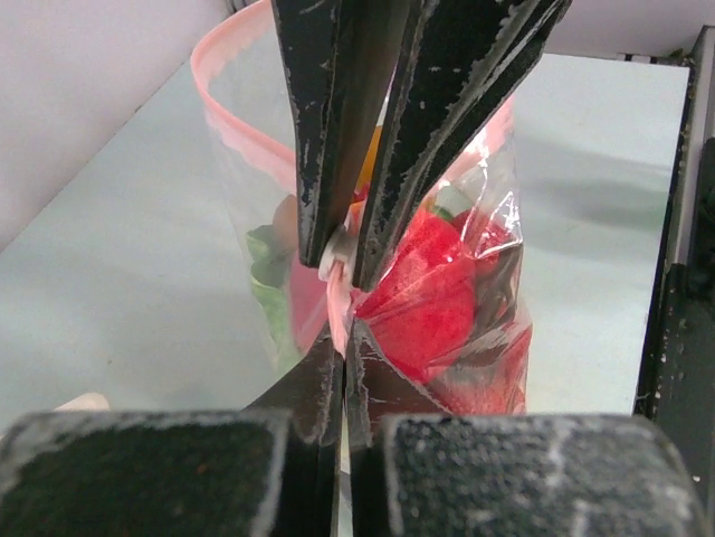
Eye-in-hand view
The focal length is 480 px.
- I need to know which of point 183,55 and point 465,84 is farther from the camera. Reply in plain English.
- The farther one is point 183,55.
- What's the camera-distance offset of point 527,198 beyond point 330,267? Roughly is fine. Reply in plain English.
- I'd say 0.39 metres.
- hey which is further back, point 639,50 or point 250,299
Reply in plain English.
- Point 639,50 sits farther back.
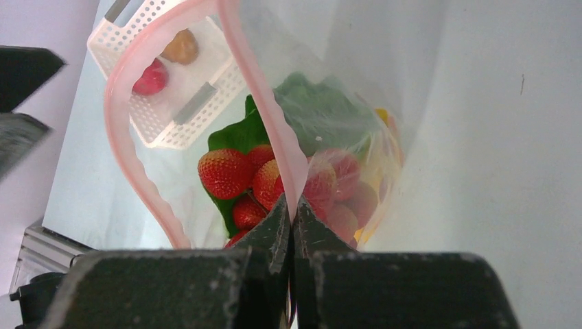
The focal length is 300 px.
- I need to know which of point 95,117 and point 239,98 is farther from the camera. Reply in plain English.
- The farther one is point 95,117.
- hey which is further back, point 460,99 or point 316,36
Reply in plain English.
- Point 316,36 sits farther back.
